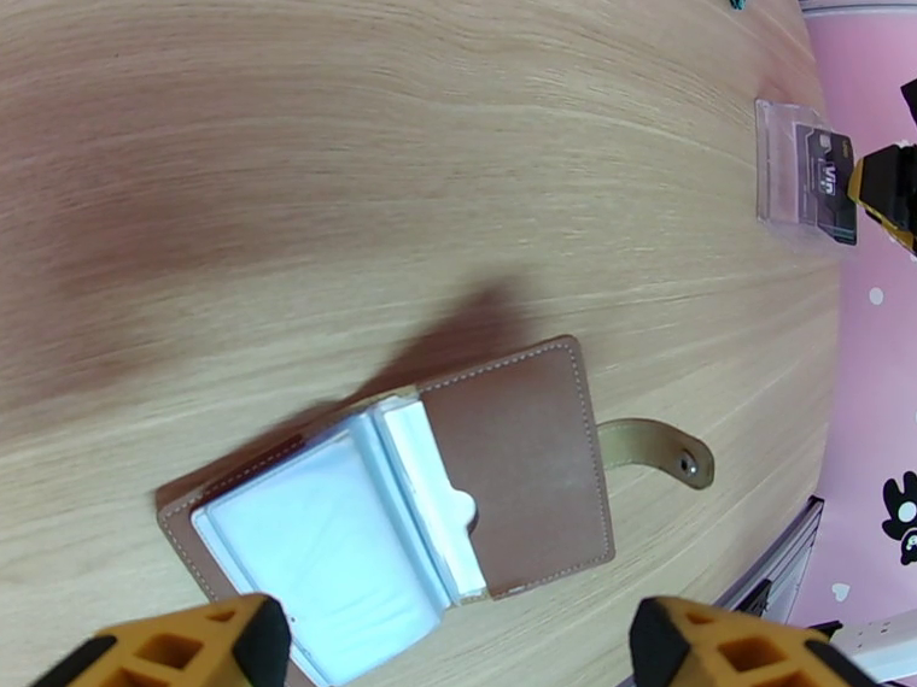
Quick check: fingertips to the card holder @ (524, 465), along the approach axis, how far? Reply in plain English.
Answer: Roughly 9.1 centimeters ahead of the tips.
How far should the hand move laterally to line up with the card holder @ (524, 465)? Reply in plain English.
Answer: 2.4 centimeters to the right, more or less.
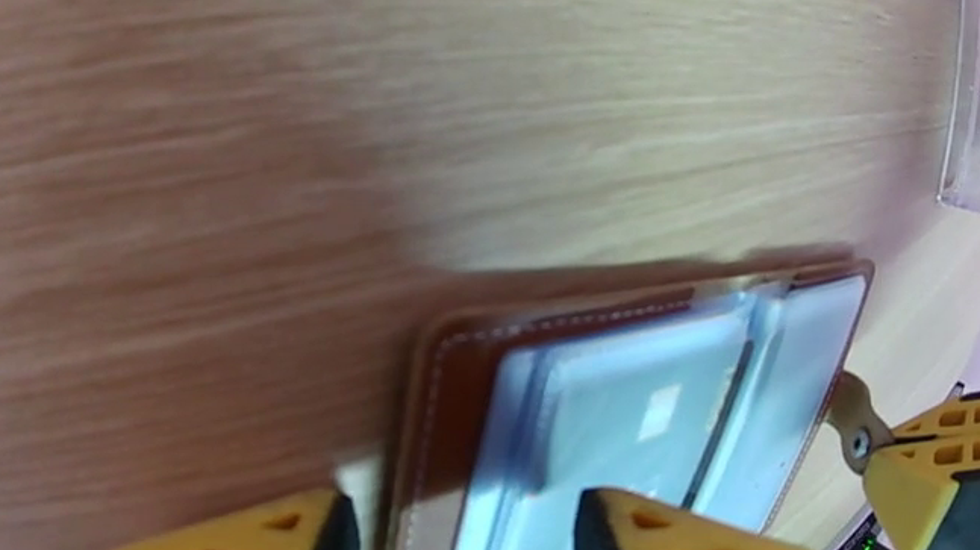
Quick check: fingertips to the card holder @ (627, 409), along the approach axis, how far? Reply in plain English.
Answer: Roughly 1.7 centimeters ahead of the tips.
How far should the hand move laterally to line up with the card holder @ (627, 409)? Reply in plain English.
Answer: 2.8 centimeters to the right, more or less.
